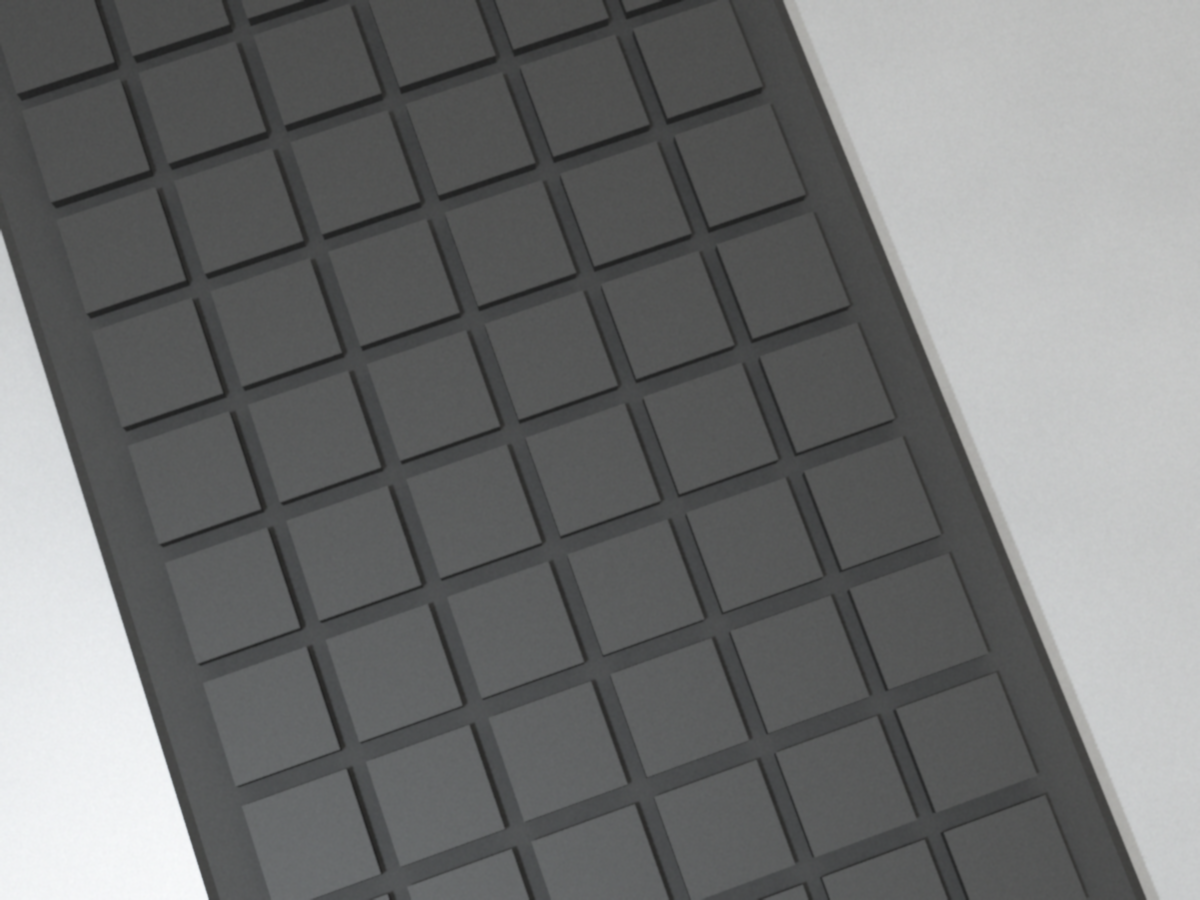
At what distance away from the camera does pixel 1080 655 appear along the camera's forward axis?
0.312 meters

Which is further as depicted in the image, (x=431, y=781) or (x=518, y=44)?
(x=518, y=44)

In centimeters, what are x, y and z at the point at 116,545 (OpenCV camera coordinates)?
(-7.3, 1.4, 30.0)

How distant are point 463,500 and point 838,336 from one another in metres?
0.063

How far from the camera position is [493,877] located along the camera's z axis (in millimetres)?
287

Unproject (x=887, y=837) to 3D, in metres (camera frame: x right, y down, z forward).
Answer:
(0.042, 0.057, 0.292)

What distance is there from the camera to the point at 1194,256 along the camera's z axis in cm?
32.6

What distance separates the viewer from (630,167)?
310mm

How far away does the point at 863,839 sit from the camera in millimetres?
289

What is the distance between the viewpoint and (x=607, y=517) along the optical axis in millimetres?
298

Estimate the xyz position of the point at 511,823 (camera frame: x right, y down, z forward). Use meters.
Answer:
(-0.013, 0.055, 0.292)

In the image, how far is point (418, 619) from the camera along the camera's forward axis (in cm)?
29.5

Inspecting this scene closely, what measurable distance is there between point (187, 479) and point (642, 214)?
81mm

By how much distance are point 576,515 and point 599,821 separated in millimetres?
45

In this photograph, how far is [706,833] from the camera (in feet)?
0.947

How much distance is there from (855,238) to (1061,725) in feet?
0.266

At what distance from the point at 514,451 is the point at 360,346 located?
0.029 m

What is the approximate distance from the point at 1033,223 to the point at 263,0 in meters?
0.130

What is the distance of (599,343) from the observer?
0.304m
